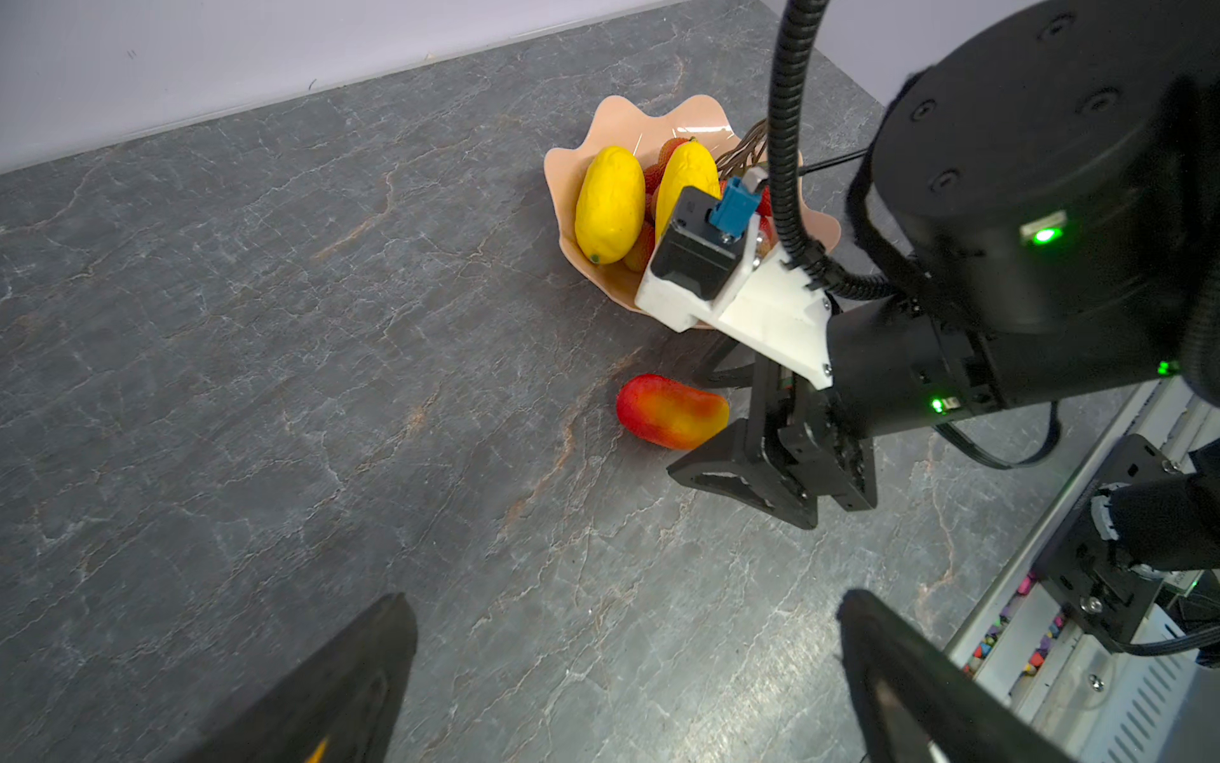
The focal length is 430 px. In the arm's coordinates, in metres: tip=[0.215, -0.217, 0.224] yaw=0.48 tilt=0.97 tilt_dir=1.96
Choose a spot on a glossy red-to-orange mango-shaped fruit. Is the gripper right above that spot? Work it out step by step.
Glossy red-to-orange mango-shaped fruit: at (671, 414)
Where the gripper would land: (565, 626)
Error right in the image ≈ 0.066 m
Error up in the image ≈ 0.123 m
Image right, in the arm's axes = (cos(yaw), sin(yaw)) = (cos(0.48), sin(0.48)) = (0.887, 0.462)
Image up, in the arm's axes = (-sin(yaw), cos(yaw)) = (-0.462, 0.887)
Move = error right × image right + error up × image up = 0.066 × (0.887, 0.462) + 0.123 × (-0.462, 0.887) = (0.002, 0.140) m
Goal = tip + move = (0.215, -0.217) + (0.002, 0.140) = (0.217, -0.077) m
Length of the move = √(0.002² + 0.140²) = 0.140 m
Lined up (within 0.02 m)? 0.140 ≥ 0.02, so no
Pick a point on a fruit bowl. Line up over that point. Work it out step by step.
Fruit bowl: at (620, 125)
Where the gripper would land: (565, 626)
Error right in the image ≈ 0.028 m
Error up in the image ≈ 0.389 m
Image right, in the arm's axes = (cos(yaw), sin(yaw)) = (cos(0.48), sin(0.48)) = (0.887, 0.462)
Image up, in the arm's axes = (-sin(yaw), cos(yaw)) = (-0.462, 0.887)
Move = error right × image right + error up × image up = 0.028 × (0.887, 0.462) + 0.389 × (-0.462, 0.887) = (-0.155, 0.358) m
Goal = tip + move = (0.215, -0.217) + (-0.155, 0.358) = (0.060, 0.141) m
Length of the move = √((-0.155)² + 0.358²) = 0.390 m
Lined up already (within 0.02 m)? 0.390 ≥ 0.02, so no
